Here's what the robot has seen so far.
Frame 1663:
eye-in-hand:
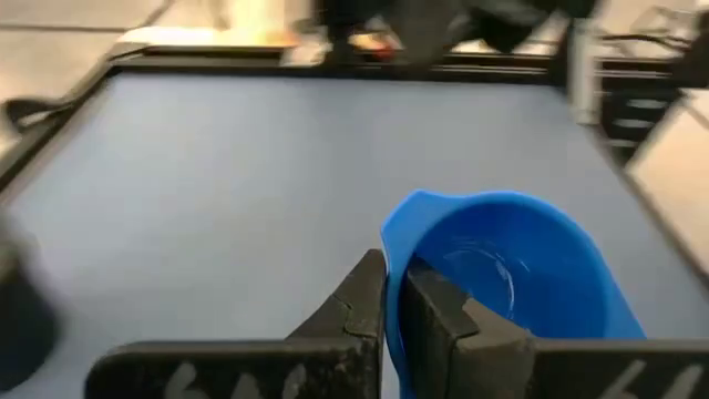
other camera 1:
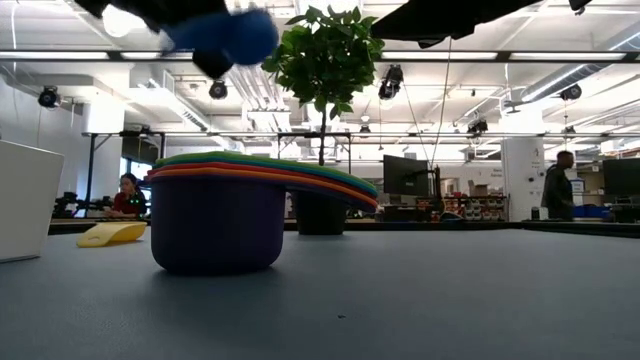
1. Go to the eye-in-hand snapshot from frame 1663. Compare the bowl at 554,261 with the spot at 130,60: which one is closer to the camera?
The bowl at 554,261 is closest.
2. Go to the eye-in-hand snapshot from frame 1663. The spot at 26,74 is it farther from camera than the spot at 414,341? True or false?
true
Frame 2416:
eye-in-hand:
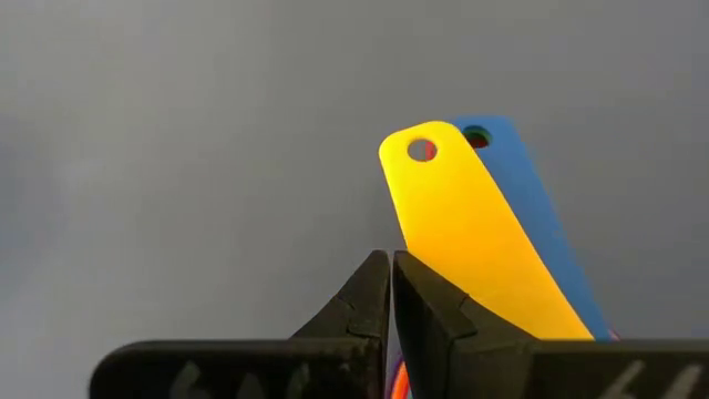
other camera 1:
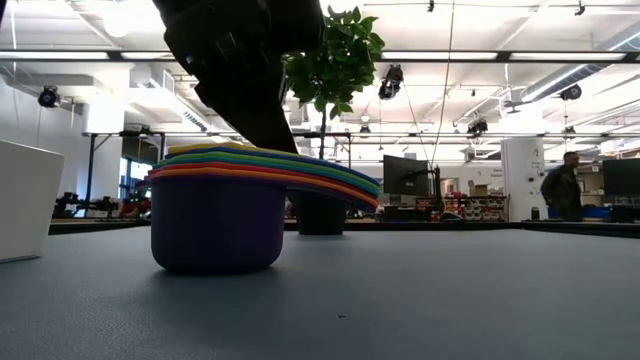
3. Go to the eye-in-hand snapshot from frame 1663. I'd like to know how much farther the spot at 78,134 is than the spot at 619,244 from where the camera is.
Around 106 mm deeper.
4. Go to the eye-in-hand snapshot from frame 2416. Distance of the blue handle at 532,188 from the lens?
That's 121 mm.
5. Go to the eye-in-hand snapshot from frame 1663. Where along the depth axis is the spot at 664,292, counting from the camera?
346 mm or so.
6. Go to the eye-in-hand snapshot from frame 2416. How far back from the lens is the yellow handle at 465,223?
It's roughly 111 mm from the lens.
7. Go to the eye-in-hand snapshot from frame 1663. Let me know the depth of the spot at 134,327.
Roughly 310 mm from the viewpoint.
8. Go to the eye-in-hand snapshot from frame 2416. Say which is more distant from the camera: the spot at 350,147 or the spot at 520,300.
Looks like the spot at 350,147.
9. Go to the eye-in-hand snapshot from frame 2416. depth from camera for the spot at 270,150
Maybe 199 mm.
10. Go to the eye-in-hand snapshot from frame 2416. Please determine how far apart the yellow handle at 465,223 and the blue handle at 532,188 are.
Straight line: 29 mm.
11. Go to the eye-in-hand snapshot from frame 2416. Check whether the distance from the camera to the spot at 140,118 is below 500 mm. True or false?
true
